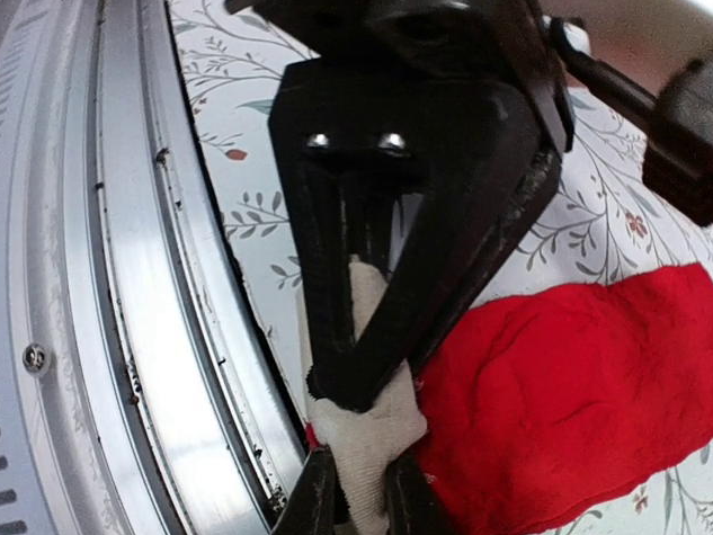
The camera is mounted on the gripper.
Measure the straight-line distance from the spot at pixel (418, 168) to the spot at pixel (353, 452). [inches] -> 2.5 inches
does the spot at pixel (38, 231) sit closer to the lens than the spot at pixel (412, 21) does -> no
Where along the depth axis is the spot at pixel (418, 168), counting from the camera in inches? -> 2.9 inches
Need the farther of the spot at pixel (327, 42) and the spot at pixel (575, 195) from the camera. -> the spot at pixel (575, 195)
Depth reading at the spot at pixel (353, 452) in inches? -> 3.2 inches
Camera distance of the spot at pixel (180, 326) in inches? -> 4.4 inches
